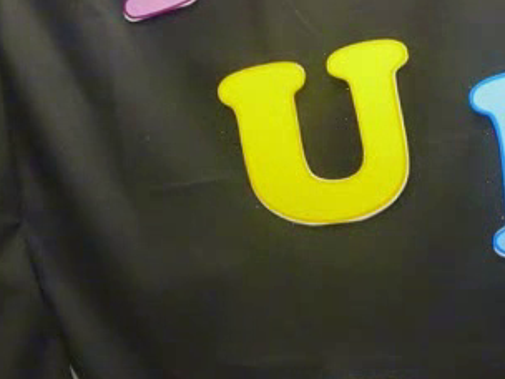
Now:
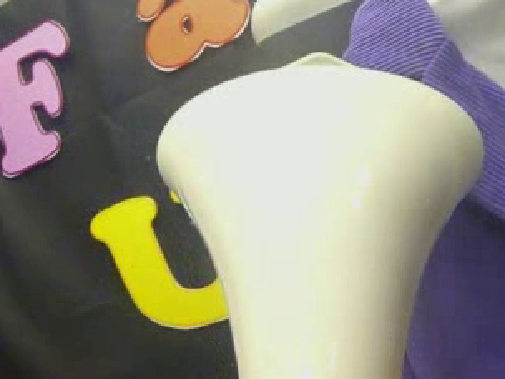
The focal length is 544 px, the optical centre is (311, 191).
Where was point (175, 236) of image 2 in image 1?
[320, 115]
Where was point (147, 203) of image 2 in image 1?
[293, 71]
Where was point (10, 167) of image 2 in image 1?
[136, 10]
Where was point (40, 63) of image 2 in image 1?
out of view
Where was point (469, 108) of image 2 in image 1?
out of view
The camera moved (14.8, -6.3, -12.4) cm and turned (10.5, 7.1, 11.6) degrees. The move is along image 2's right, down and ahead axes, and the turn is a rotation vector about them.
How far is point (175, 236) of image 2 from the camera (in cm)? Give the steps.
Match in image 1: (320, 115)
Lens distortion: too large to triangulate
Estimated depth: about 96.0 cm
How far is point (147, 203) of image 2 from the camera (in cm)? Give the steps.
Match in image 1: (293, 71)
Lens distortion: too large to triangulate
Estimated depth: about 96.9 cm
